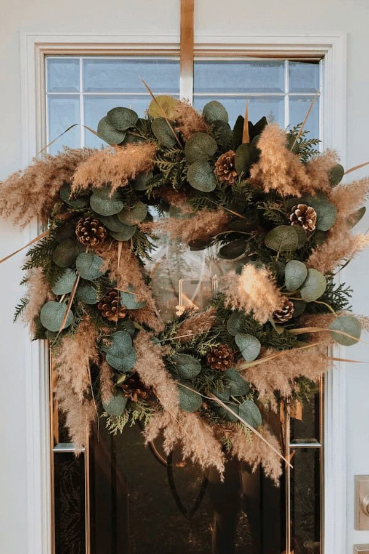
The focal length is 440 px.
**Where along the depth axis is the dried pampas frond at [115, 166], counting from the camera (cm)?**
Approx. 75.9 centimetres.

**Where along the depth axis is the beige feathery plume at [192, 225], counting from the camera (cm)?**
Approx. 81.6 centimetres.

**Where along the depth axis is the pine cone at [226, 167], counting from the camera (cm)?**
Approx. 77.6 centimetres.

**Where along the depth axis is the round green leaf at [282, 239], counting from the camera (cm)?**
Approx. 76.9 centimetres.

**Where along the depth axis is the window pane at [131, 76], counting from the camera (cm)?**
Approx. 95.4 centimetres.

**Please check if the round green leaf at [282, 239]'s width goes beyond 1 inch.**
Yes.

